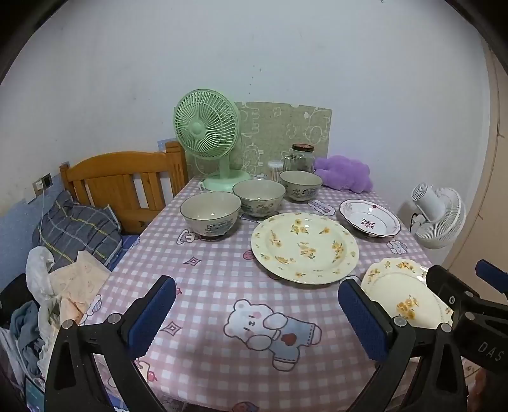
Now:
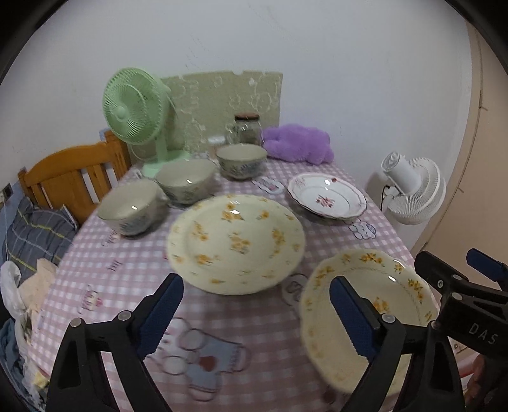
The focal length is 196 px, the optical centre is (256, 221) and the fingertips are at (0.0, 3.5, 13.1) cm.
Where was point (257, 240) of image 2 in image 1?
[321, 249]
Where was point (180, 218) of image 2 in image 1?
[259, 227]
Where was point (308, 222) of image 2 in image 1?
[357, 238]
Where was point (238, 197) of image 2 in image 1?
[303, 215]
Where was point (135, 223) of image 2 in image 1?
[220, 226]
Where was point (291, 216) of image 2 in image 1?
[346, 232]
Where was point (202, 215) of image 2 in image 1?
[276, 226]
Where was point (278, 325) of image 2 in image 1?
[340, 310]
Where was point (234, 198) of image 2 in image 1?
[300, 215]
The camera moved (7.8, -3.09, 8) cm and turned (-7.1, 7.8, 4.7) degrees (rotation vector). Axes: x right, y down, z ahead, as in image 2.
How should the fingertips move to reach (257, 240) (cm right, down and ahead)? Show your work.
Same point in image 1: (321, 249)
Lens distortion: too large to triangulate
Depth ≈ 31.4 cm
Right of the camera = (x − centre x) × depth / focal length = (257 − 256) × 31.4 / 196 = 0.2 cm
Down from the camera = (y − centre y) × depth / focal length = (240 − 221) × 31.4 / 196 = 3.0 cm
From the fingertips = (right, down, depth) − fingertips = (0.2, 3.0, 31.4) − (0.0, 3.5, 13.1) = (0.2, -0.5, 18.3) cm
Between the fingers? no
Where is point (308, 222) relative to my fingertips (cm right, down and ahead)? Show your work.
Same point in image 1: (357, 238)
Lens distortion: too large to triangulate
Depth ≈ 36.4 cm
Right of the camera ≈ 10.0 cm
Down from the camera ≈ 0.1 cm
From the fingertips = (right, down, depth) − fingertips = (10.0, 0.1, 36.4) − (0.0, 3.5, 13.1) = (10.0, -3.4, 23.3) cm
Between the fingers? no
